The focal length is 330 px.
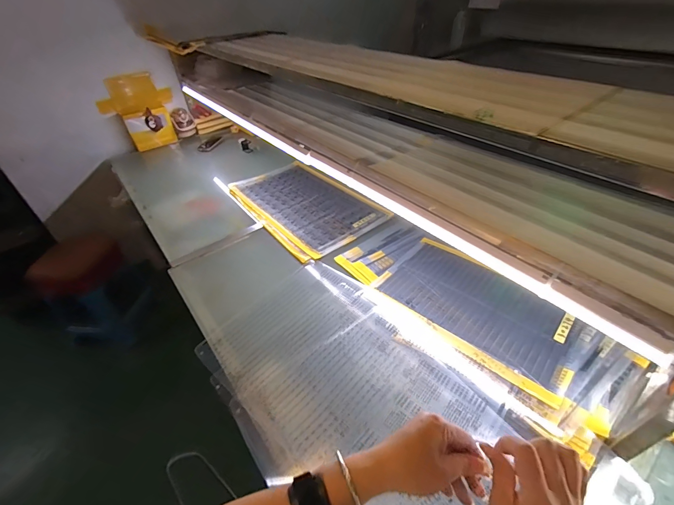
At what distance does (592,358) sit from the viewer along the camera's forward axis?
74.0 cm

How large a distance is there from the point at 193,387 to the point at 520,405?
1.523m

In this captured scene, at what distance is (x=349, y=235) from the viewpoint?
1.131 meters

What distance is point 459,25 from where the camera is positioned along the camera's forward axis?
2136 mm

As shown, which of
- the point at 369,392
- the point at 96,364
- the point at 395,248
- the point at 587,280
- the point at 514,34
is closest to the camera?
the point at 587,280

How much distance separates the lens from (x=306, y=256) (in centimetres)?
104.7

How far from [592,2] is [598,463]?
7.375 ft

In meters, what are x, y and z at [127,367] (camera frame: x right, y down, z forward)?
(-1.002, 0.551, 1.561)

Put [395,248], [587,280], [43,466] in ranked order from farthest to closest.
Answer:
[43,466], [395,248], [587,280]

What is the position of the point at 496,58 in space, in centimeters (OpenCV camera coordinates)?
(107.1, -130.7, 219.2)

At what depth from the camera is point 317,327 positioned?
33.12 inches

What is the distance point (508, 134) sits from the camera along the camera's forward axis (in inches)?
19.78

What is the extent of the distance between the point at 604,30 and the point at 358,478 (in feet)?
8.146

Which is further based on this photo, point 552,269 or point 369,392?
point 369,392

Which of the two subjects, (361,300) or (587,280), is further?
(361,300)

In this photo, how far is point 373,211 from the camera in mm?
1220

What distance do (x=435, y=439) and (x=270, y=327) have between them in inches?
22.21

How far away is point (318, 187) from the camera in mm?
1362

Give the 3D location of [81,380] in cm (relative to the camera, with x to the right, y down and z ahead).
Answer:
(-116.1, 58.0, 148.2)

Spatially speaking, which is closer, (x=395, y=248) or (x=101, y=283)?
(x=395, y=248)

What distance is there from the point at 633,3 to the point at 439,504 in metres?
2.399

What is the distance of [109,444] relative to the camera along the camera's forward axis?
142.6 cm

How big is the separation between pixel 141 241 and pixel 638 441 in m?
1.902
